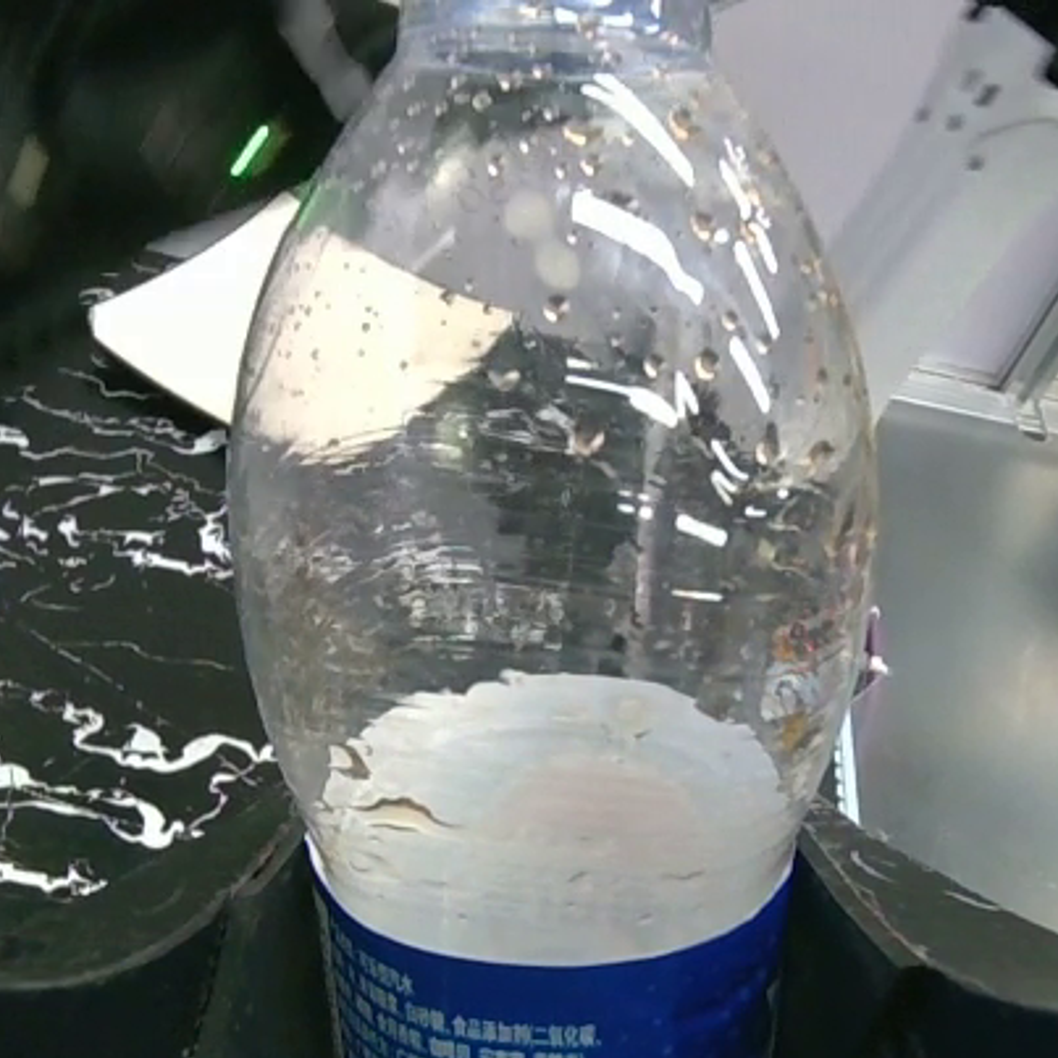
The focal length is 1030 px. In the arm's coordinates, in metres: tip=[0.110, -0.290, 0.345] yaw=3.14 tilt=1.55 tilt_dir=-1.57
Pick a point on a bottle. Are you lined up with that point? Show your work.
Bottle: at (552, 460)
Spot straight below the gripper: (563, 772)
Gap right in the picture ≈ -0.012 m
Gap up in the picture ≈ -0.023 m, after correcting for the viewing angle (in raw pixels, the point is above the landing spot)
Picture right, in the arm's axes = (cos(yaw), sin(yaw)) = (cos(3.14), sin(3.14)) = (-1.000, 0.002)
Picture up, in the arm's axes = (-sin(yaw), cos(yaw)) = (-0.002, -1.000)
Move = gap right * picture right + gap up * picture up = -0.012 * (-1.000, 0.002) + (-0.023) * (-0.002, -1.000) = (0.012, 0.023) m
Target = tip + move = (0.110, -0.290) + (0.012, 0.023) = (0.122, -0.267) m
Length of the move = sqrt(0.012^2 + 0.023^2) = 0.026 m
Lined up (within 0.02 m)? 0.026 >= 0.02, so no
